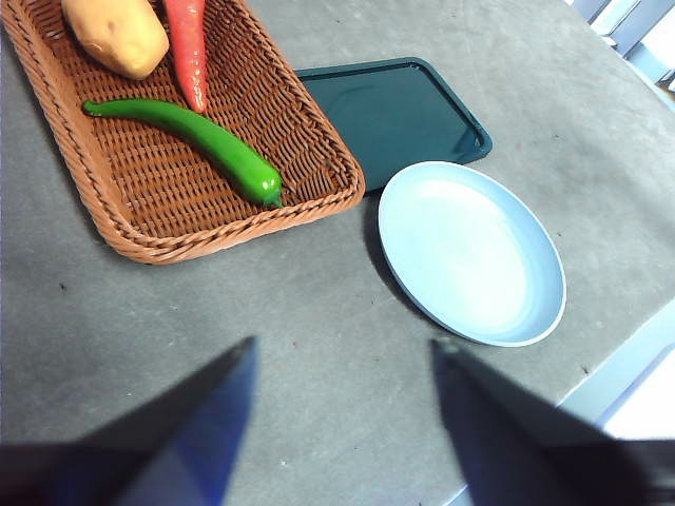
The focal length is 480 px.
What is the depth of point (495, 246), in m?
0.486
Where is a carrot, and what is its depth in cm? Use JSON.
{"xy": [187, 47], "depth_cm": 40.5}
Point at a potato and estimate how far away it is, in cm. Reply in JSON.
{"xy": [116, 34], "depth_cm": 36.5}
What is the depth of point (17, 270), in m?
0.308
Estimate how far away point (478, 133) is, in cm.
57.1
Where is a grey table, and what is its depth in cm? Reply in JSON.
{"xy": [316, 316], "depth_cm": 36.9}
